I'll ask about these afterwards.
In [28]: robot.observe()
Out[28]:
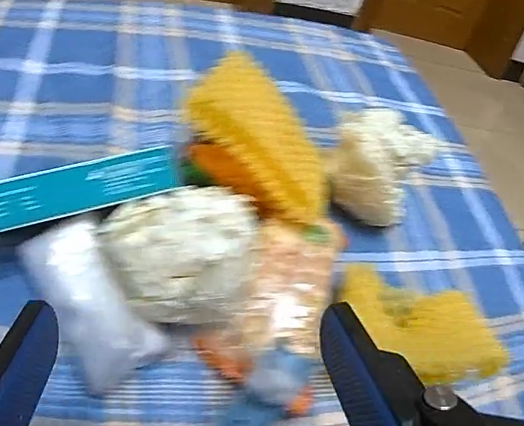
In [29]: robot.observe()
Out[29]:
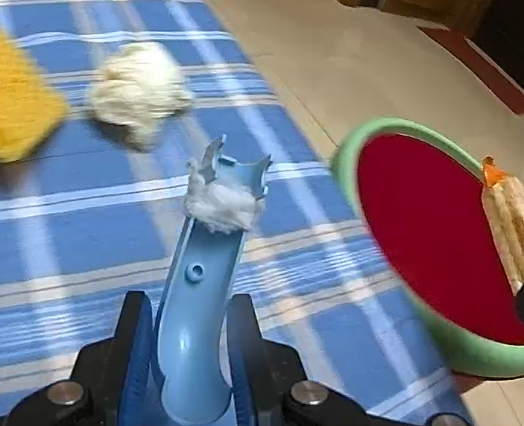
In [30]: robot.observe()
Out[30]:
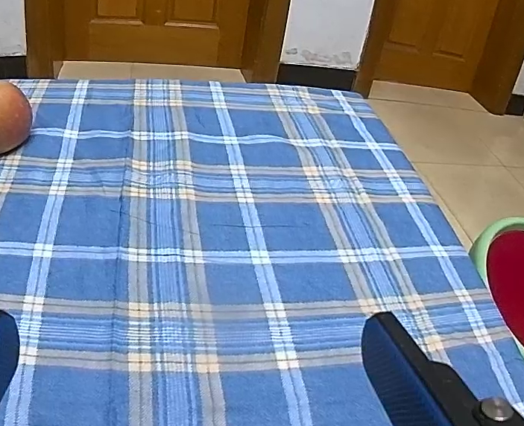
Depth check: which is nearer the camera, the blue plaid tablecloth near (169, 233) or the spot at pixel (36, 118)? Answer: blue plaid tablecloth near (169, 233)
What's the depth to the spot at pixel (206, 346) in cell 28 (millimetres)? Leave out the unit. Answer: 177
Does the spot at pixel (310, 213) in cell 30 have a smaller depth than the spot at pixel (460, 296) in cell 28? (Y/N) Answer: N.
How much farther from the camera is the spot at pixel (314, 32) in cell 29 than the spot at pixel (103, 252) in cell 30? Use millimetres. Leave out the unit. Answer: 1485
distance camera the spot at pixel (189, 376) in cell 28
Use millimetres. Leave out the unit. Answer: 174
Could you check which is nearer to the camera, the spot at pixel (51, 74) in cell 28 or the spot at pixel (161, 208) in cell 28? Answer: spot at pixel (161, 208) in cell 28
